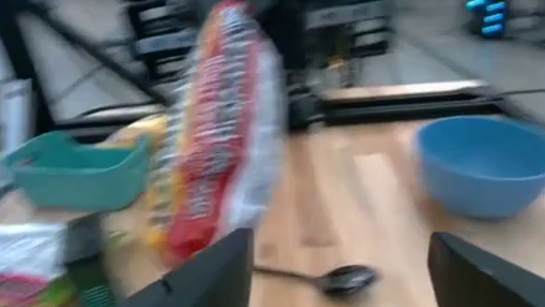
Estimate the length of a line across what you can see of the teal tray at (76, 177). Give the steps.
True size: about 16.1 cm
Edges: (2, 166), (146, 176)
Size in pixels = sqrt((146 - 2)^2 + (176 - 166)^2) = 144 px
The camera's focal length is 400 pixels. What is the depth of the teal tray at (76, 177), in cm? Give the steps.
Depth = focal length * true size / size in pixels = 400 * 16.1 / 144 = 44.7 cm
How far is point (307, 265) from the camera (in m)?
0.38
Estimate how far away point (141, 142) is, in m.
0.50
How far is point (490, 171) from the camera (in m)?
0.48
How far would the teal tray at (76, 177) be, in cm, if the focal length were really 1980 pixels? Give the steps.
Depth = focal length * true size / size in pixels = 1980 * 16.1 / 144 = 221.4 cm
